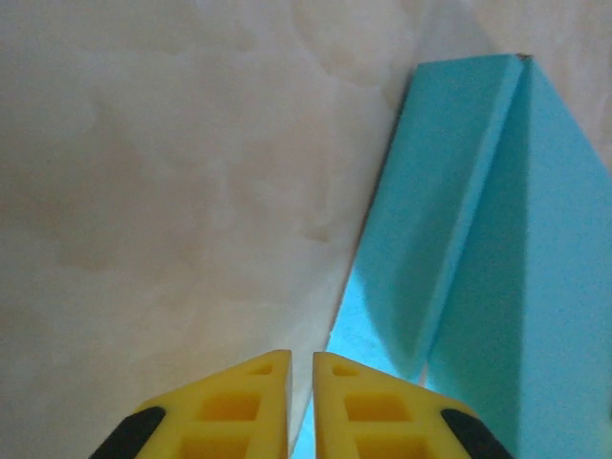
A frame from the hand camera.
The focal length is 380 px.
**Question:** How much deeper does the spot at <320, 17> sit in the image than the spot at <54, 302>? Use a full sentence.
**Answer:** The spot at <320, 17> is more remote from the camera than the spot at <54, 302> by 0.020 m.

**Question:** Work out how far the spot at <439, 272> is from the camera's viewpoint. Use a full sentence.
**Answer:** Looking through the camera, the spot at <439, 272> is about 0.092 m away.

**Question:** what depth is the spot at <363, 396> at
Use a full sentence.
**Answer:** The spot at <363, 396> has a depth from the camera of 0.071 m.

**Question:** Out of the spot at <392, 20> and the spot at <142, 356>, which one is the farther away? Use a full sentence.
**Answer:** Of the two, the spot at <392, 20> and the spot at <142, 356>, the farther is the spot at <392, 20>.

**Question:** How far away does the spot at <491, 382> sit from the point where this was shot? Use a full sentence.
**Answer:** The camera sees the spot at <491, 382> at a depth of 0.086 m.

